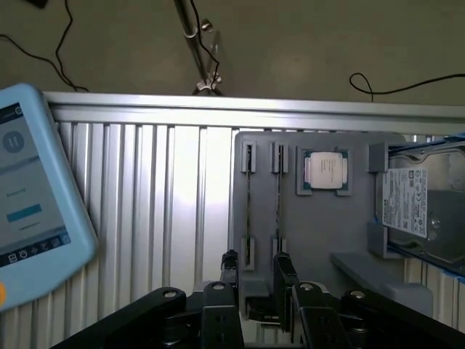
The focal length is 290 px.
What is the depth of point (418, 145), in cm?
26.8
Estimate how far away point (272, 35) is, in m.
1.200
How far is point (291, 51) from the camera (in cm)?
119.8
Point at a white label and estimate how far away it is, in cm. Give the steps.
Pixel: (404, 185)
Endpoints: (404, 169), (404, 230)
Apparent size = 230 - 169 = 61 px
True size ≈ 6.0 cm
Depth = focal length × true size / apparent size = 290 × 6.0 / 61 = 28.5 cm
